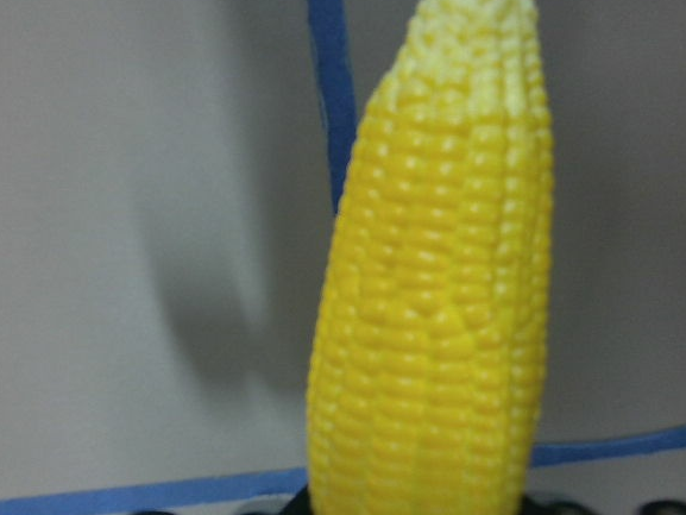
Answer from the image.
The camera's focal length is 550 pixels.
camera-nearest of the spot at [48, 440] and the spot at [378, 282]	the spot at [378, 282]
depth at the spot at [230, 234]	17 centimeters
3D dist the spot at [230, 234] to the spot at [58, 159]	5 centimeters
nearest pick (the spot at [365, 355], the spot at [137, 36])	the spot at [365, 355]
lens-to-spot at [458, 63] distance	10 centimeters
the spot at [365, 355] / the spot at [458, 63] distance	6 centimeters
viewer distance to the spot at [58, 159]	16 centimeters
